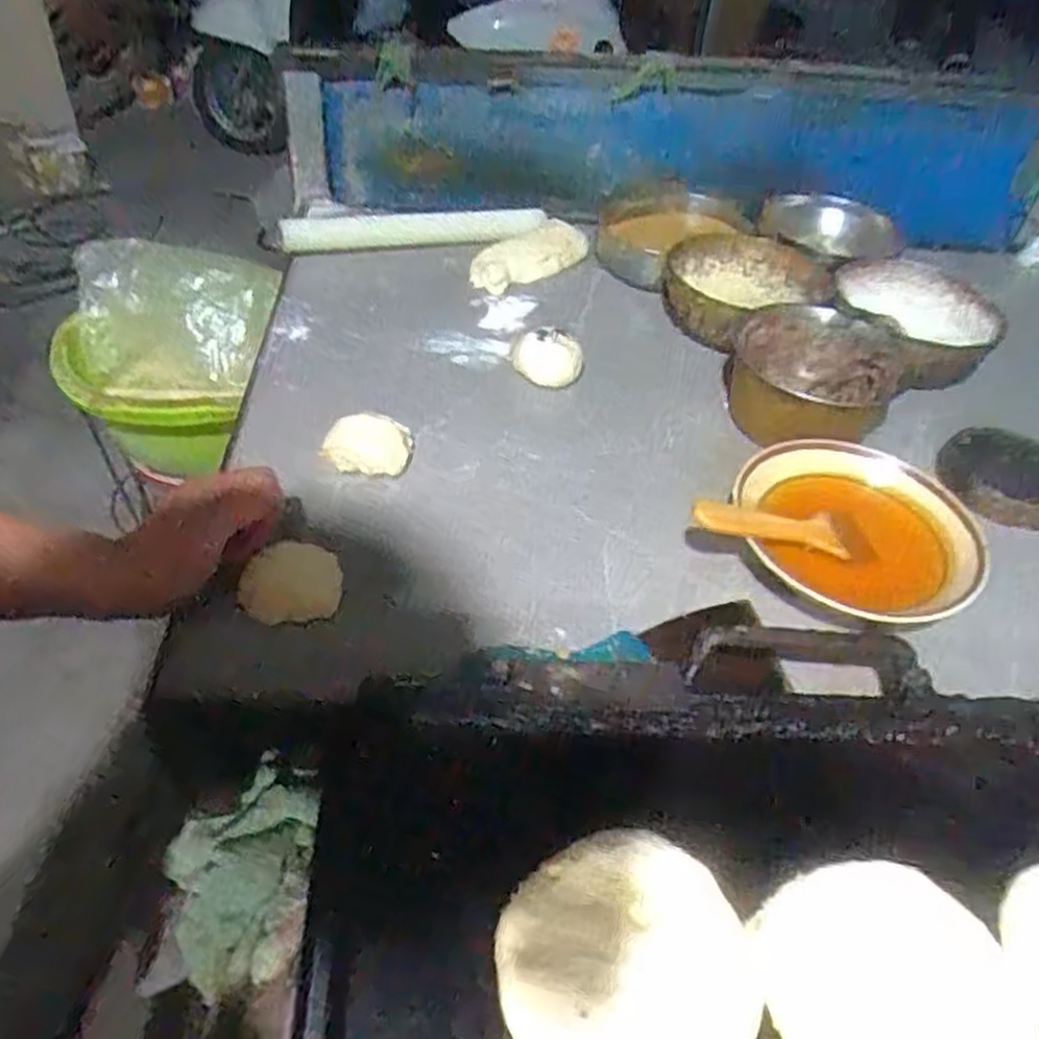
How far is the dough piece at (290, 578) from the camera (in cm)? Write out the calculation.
Opposite edges: (237, 584), (343, 584)
True span ≈ 6.7 cm
Span in the image = 343 − 237 = 106 px
Focal length ≈ 810 px
Depth = focal length × true span ÷ span in the image = 810 × 6.7 ÷ 106 = 51.2 cm
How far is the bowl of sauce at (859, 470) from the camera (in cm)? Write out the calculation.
Opposite edges: (738, 472), (981, 593)
True span ≈ 18.8 cm
Span in the image = √((981 − 738)² + (593 − 472)²) = 271 px
Depth = focal length × true span ÷ span in the image = 810 × 18.8 ÷ 271 = 56.2 cm
